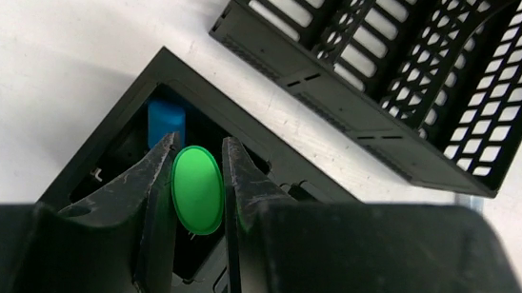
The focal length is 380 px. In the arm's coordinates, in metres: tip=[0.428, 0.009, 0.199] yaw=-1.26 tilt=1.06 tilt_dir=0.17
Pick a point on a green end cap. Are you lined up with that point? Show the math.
Green end cap: pixel (197, 186)
Where the gripper would land, going straight down: (161, 154)
Offset right in the picture ~ -0.007 m, ignoring height (the point only appears right of the landing spot because of the viewpoint)
Offset up in the picture ~ -0.016 m
Picture right, in the arm's axes = (cos(yaw), sin(yaw)) = (cos(-1.26), sin(-1.26)) = (0.306, -0.952)
Picture up, in the arm's axes = (-sin(yaw), cos(yaw)) = (0.952, 0.306)
Move = offset right * picture right + offset up * picture up = -0.007 * (0.306, -0.952) + (-0.016) * (0.952, 0.306) = (-0.017, 0.002) m
New position = tip + move = (0.428, 0.009) + (-0.017, 0.002) = (0.411, 0.011) m
Distance to move = sqrt((-0.017)**2 + 0.002**2) = 0.017 m
Lined up (within 0.02 m)? 0.017 < 0.02, so yes
